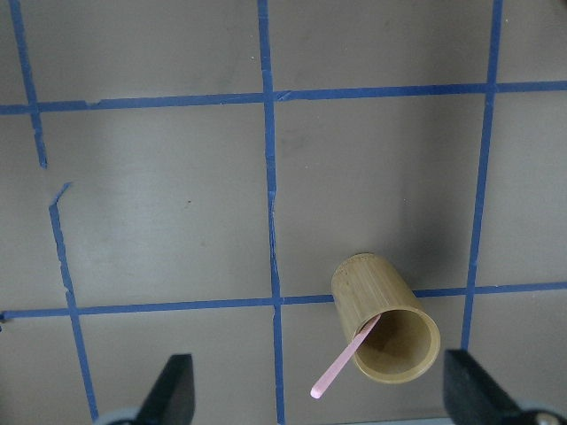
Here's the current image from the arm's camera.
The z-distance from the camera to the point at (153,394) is 0.117 m.
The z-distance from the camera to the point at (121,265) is 0.480 m.
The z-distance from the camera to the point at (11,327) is 0.497 m.
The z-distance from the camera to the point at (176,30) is 0.412 m.
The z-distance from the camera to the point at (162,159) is 0.448 m.
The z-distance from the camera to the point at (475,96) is 0.441 m.
